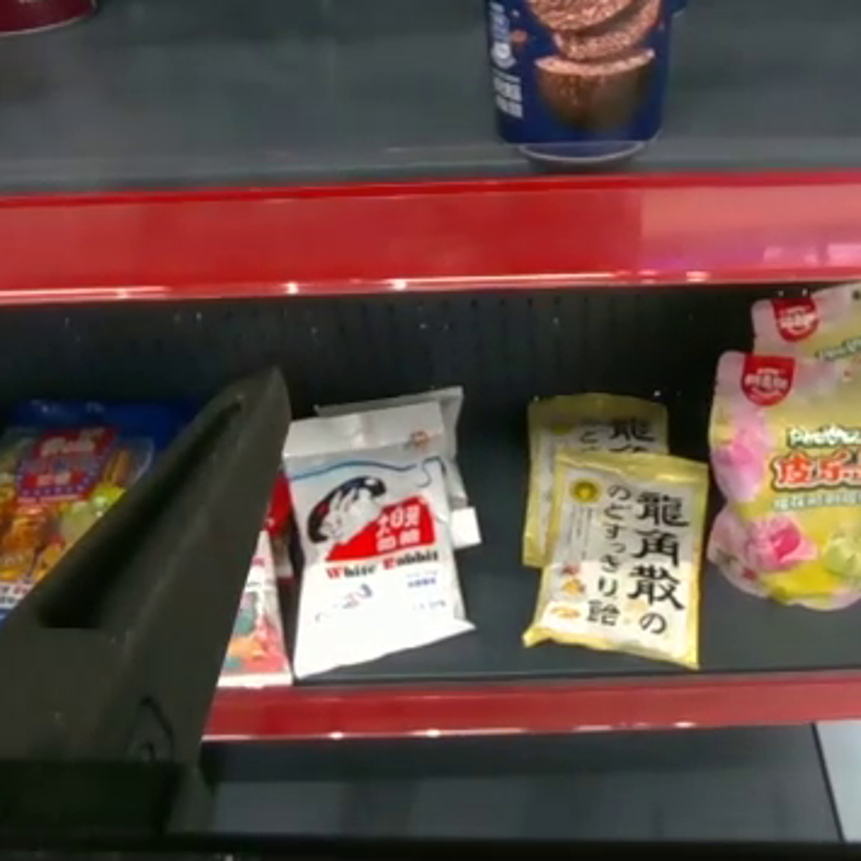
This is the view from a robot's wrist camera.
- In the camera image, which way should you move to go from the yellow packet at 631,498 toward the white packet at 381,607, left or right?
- Left
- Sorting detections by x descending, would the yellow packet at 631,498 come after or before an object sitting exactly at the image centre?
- Before
